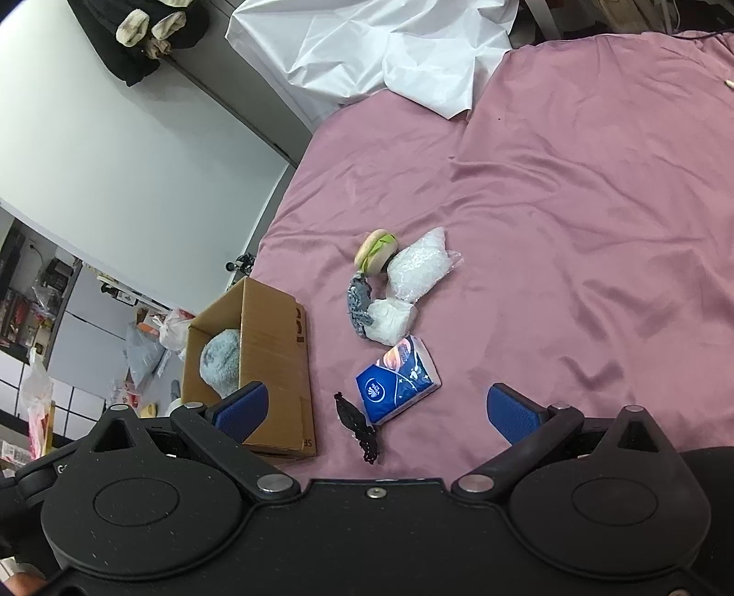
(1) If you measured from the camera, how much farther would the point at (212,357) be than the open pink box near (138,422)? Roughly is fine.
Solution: Open pink box not visible
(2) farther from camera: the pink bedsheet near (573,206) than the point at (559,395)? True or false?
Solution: True
